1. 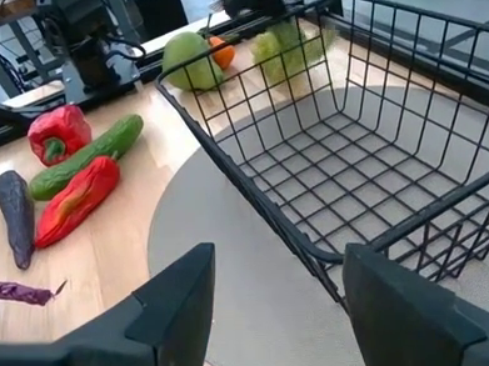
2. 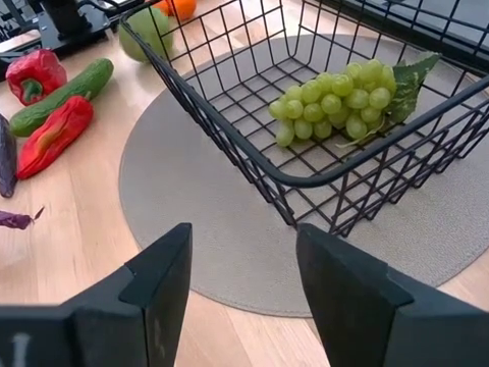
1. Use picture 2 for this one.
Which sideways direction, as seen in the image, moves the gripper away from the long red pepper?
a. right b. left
a.
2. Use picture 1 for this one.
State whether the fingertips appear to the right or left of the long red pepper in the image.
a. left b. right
b.
